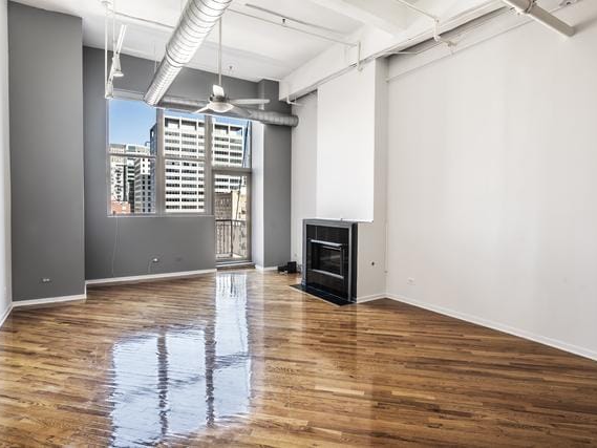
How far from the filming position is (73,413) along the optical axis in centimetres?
236

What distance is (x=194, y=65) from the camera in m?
6.63

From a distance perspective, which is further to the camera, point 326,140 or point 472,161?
point 326,140

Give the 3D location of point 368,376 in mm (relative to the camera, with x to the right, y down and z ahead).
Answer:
(573, 1237, 2876)

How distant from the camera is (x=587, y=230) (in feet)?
10.6

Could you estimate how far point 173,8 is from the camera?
4750 millimetres

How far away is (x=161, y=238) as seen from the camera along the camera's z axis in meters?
6.70

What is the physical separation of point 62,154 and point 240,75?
3.67 m

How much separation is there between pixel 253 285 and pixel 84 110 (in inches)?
158

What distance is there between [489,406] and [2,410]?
3.28m

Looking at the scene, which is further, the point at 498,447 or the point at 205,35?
the point at 205,35

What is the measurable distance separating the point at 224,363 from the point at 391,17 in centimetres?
445

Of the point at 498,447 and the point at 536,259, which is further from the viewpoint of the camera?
the point at 536,259

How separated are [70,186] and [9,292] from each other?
60.8 inches

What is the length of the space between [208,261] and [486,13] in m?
5.98

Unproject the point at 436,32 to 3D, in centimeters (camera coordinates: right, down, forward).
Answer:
(164, -228, 417)

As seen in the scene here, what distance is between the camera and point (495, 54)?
3970 millimetres

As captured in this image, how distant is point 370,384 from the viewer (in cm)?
274

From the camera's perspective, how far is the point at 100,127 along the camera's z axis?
19.9 ft

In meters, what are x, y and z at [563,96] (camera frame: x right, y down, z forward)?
(2.58, -1.24, 3.39)

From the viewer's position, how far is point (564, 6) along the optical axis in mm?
3353

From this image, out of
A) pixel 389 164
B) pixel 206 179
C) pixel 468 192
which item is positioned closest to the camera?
pixel 468 192

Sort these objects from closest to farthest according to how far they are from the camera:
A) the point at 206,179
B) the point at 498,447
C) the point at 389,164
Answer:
the point at 498,447 → the point at 389,164 → the point at 206,179
